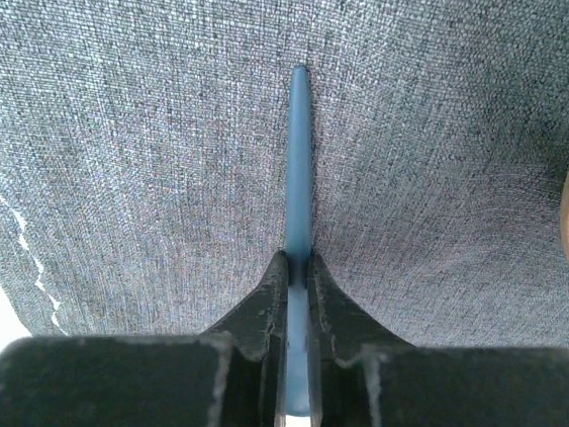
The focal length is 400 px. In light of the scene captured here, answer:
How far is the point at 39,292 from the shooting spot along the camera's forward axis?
170 millimetres

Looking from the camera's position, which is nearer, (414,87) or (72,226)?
(414,87)

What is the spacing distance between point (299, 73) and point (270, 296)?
57 millimetres

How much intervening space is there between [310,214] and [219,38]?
0.058m

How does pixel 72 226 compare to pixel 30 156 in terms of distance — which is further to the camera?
pixel 72 226

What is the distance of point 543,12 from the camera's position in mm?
87

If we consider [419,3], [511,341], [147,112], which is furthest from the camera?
[511,341]

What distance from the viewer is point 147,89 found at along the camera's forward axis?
10.7 centimetres

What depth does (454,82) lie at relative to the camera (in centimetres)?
9.8

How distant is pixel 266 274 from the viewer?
120 millimetres

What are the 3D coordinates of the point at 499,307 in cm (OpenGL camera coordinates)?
(9.2, -4.0, -16.3)

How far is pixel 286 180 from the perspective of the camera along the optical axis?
12.2 centimetres

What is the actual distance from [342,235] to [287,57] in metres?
0.065

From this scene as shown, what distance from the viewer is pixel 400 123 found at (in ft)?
0.353

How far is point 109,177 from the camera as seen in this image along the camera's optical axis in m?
0.128

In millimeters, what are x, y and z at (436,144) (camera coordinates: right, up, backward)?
(43, 20, -111)

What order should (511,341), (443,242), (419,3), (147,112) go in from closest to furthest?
(419,3) → (147,112) → (443,242) → (511,341)

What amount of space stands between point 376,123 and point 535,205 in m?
0.062

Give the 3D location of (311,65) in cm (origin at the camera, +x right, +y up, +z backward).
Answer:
(0.7, 3.7, -9.9)

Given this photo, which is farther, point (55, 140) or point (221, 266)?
point (221, 266)

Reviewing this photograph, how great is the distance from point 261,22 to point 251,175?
45mm

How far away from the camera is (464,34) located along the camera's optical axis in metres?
0.091

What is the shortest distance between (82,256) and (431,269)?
13.4 cm
